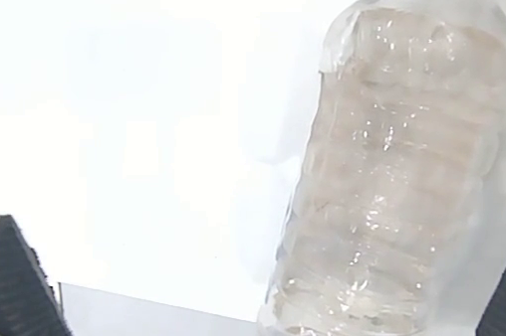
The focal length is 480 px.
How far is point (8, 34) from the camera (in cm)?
22.1
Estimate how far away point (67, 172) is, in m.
0.241
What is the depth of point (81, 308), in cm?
106.9
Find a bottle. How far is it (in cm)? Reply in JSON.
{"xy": [425, 64], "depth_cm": 13.8}
